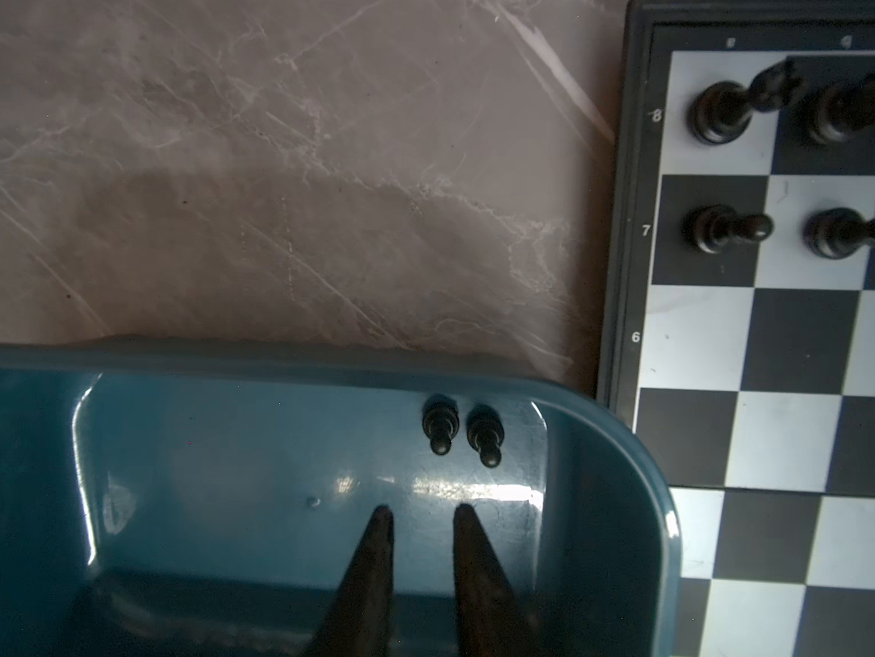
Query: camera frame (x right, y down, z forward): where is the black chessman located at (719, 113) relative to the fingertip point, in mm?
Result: (95, -109, 27)
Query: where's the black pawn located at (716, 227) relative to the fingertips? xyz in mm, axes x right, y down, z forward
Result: (97, -76, 31)
